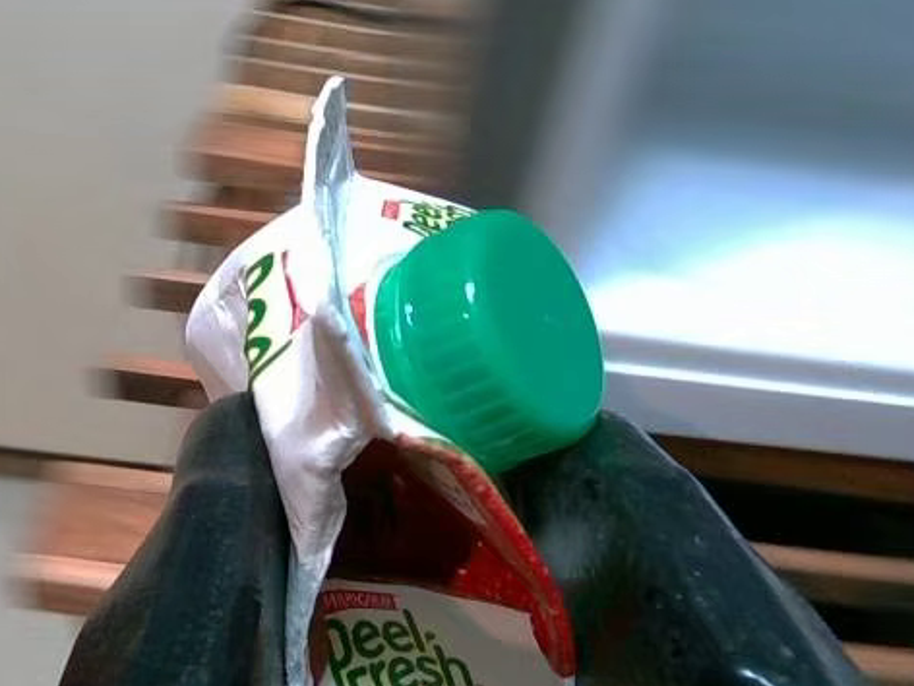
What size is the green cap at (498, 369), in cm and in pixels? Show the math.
True size: about 2.4 cm
Edge pixels: (445, 231), (531, 455)
Size in pixels = sqrt((531 - 445)^2 + (455 - 231)^2) = 240 px
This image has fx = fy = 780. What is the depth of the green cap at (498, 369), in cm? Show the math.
Distance = focal length * true size / size in pixels = 780 * 2.4 / 240 = 7.8 cm
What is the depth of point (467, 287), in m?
0.075
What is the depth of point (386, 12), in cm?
51.8
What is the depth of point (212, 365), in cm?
10.6
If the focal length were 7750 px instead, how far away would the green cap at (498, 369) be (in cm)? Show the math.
Distance = focal length * true size / size in pixels = 7750 * 2.4 / 240 = 77.5 cm
